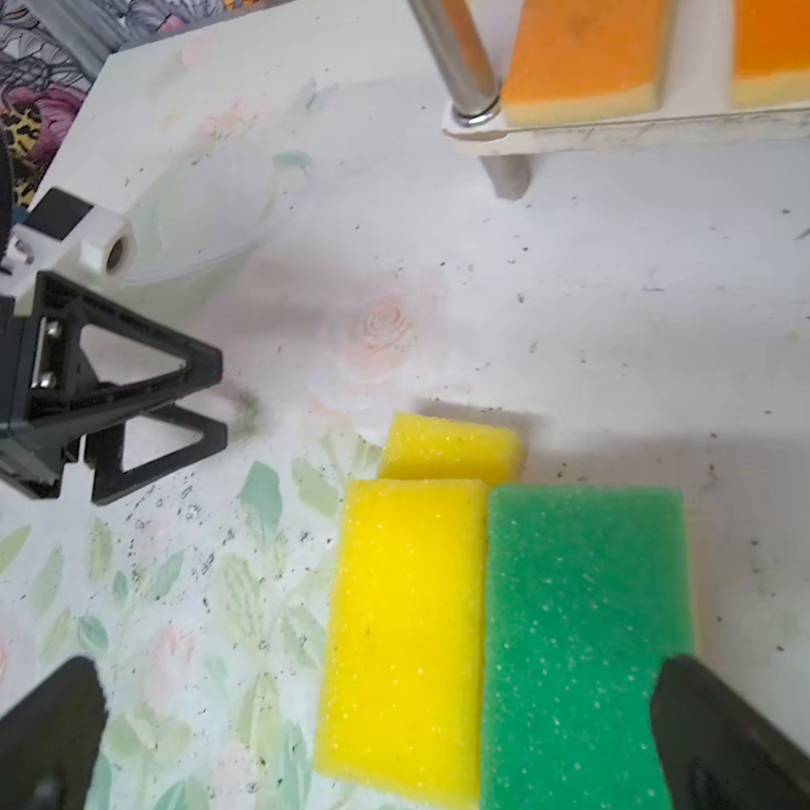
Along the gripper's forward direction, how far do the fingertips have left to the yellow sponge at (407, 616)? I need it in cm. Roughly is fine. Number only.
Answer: 11
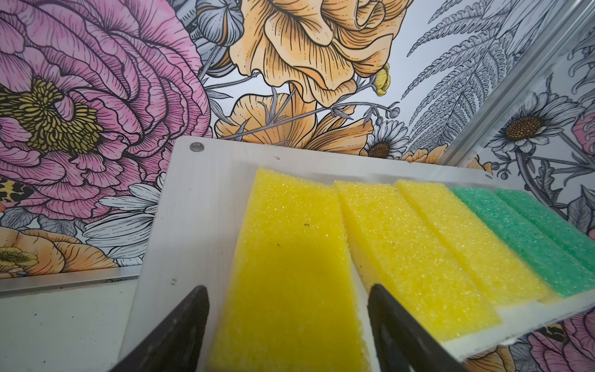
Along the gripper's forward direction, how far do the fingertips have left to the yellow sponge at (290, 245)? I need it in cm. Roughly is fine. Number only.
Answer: 3
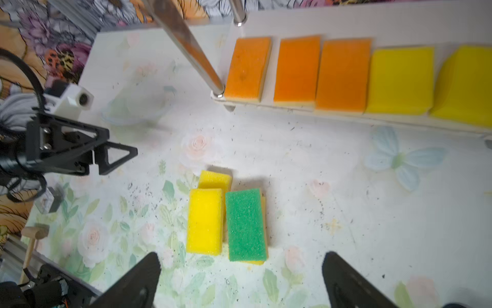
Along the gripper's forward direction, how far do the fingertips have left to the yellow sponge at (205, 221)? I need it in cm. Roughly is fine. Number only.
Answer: 19
